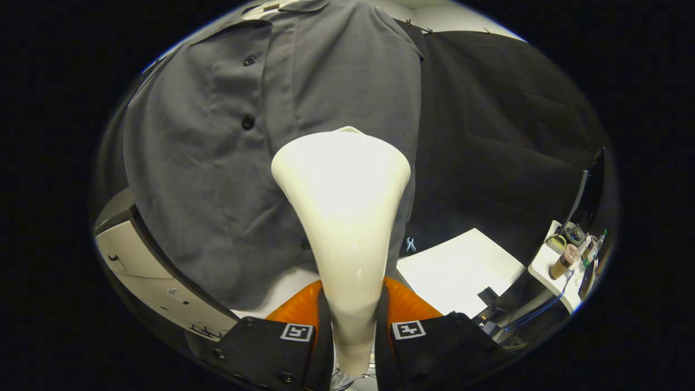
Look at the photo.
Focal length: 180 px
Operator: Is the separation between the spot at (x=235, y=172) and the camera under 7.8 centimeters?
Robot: no
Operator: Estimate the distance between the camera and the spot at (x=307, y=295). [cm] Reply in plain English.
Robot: The camera is separated from the spot at (x=307, y=295) by 10 centimeters.
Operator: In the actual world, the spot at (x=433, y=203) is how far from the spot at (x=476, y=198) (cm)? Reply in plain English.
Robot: The real-world distance between the spot at (x=433, y=203) and the spot at (x=476, y=198) is approximately 31 centimeters.
